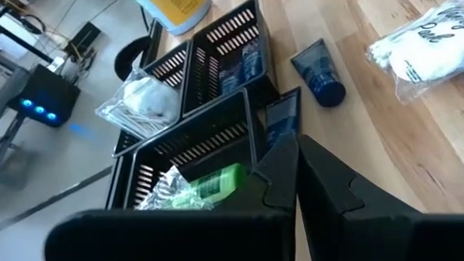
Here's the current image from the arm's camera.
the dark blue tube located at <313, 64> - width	3.1 centimetres.
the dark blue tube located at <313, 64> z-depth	31.7 centimetres.
